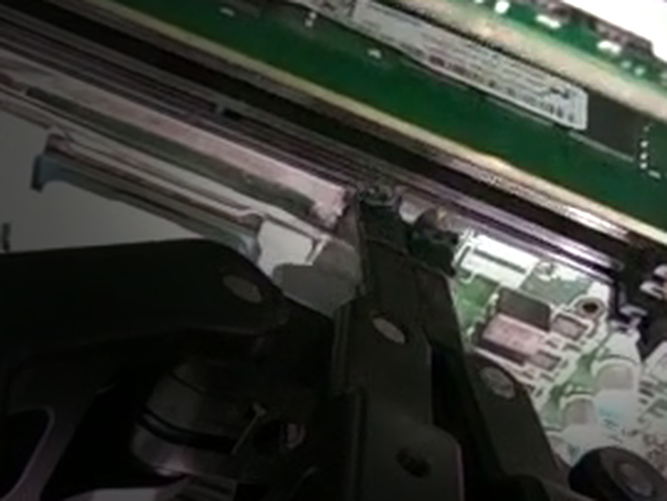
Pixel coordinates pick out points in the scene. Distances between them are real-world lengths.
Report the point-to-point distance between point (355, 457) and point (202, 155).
The distance is about 93 millimeters.
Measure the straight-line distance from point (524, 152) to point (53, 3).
They're about 79 millimeters apart.
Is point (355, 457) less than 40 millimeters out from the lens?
Nope
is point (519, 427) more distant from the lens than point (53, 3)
Nope
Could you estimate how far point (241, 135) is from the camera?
Its depth is about 162 millimeters.
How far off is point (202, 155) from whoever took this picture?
Looks like 170 millimeters.
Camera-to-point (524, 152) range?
Maybe 121 millimeters.
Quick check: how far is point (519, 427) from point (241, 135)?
roughly 71 millimeters
